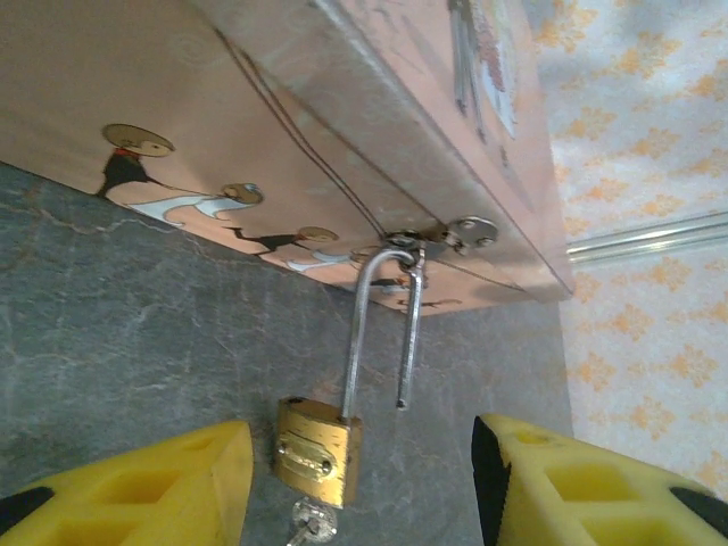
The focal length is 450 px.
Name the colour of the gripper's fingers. The gripper's fingers are yellow with black parts.
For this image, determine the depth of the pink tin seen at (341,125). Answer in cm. 8.4 centimetres.
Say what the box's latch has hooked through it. The shackle of an open padlock is hooked through the box's latch.
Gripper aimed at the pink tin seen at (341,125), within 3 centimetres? nope
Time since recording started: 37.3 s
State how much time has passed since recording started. 37.3 s have passed since recording started.
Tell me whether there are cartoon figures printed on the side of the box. Yes, there are cartoon figures printed on the side of the box.
